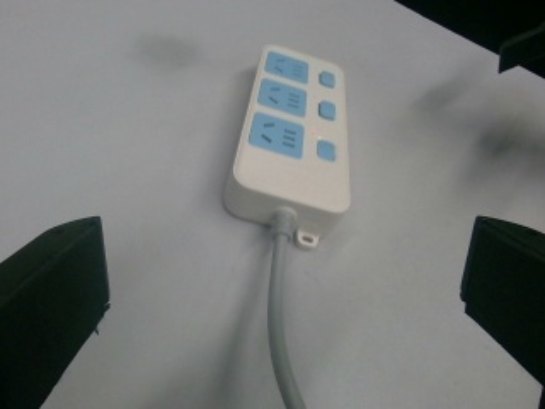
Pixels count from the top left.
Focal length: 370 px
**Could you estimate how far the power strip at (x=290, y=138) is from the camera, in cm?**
23.4 centimetres

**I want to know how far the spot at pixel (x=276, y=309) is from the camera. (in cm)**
17.2 centimetres

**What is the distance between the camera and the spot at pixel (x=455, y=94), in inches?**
15.8 inches

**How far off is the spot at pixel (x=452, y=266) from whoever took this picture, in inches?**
9.7 inches

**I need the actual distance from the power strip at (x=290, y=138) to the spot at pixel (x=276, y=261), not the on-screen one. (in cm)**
8.3 centimetres

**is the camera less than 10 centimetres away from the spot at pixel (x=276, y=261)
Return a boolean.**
False

